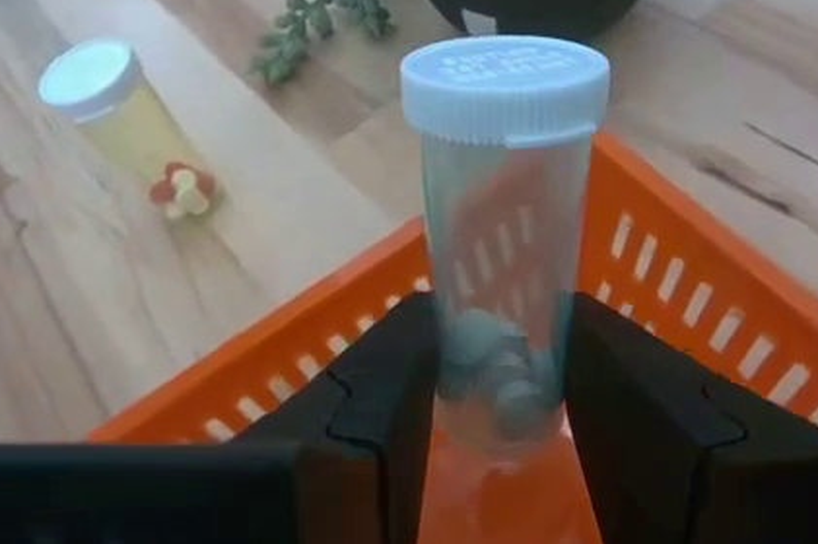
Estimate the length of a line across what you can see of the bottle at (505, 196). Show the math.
Physical size ≈ 6.4 cm
Edges: (505, 37), (505, 457)
Apparent size = 457 − 37 = 420 px
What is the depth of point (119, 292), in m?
0.202
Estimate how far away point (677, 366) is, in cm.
7.5
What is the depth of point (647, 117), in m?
0.205
